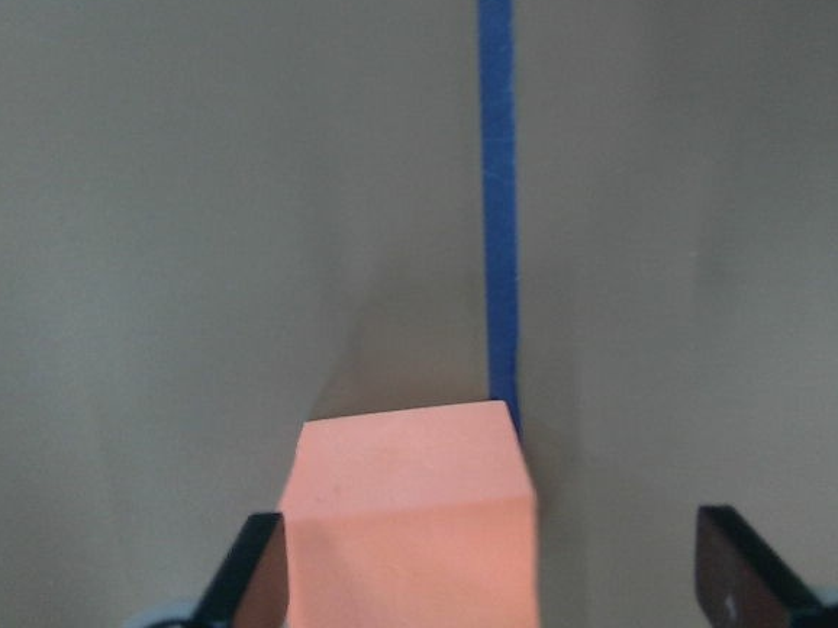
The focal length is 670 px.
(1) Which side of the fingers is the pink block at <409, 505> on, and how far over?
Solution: left: 0.7 in
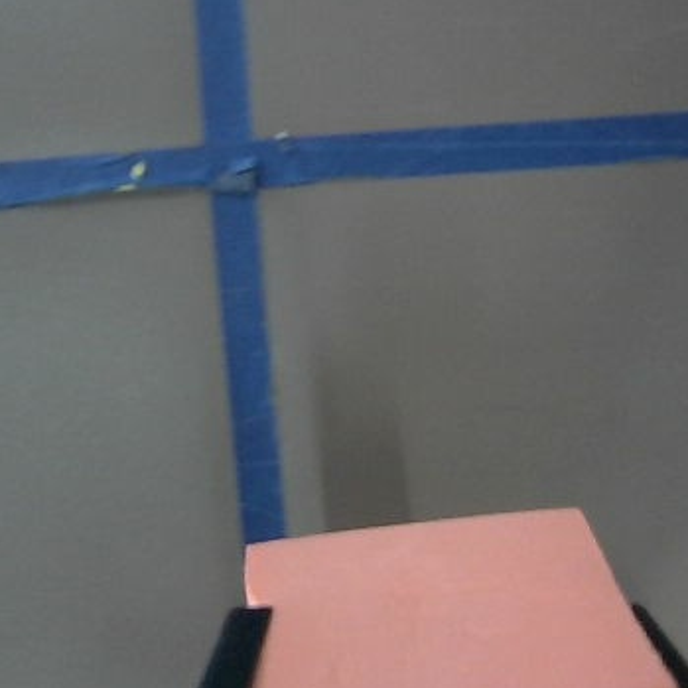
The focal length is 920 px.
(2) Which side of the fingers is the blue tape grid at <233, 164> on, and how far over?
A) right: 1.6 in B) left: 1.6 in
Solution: B
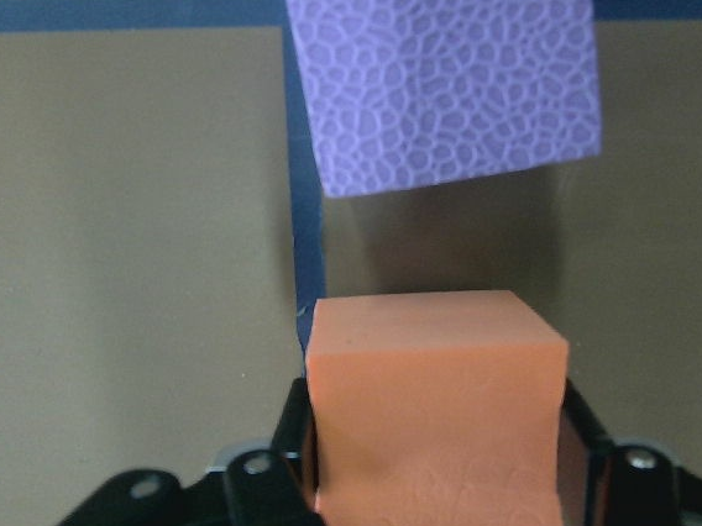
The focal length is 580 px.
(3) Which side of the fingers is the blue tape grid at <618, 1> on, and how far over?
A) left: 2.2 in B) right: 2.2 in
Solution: B
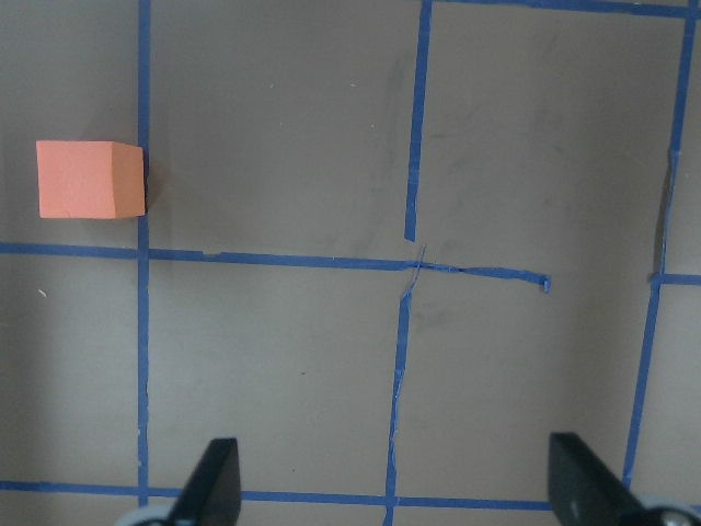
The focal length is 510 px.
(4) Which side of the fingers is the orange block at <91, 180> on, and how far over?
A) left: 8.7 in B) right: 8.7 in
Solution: A
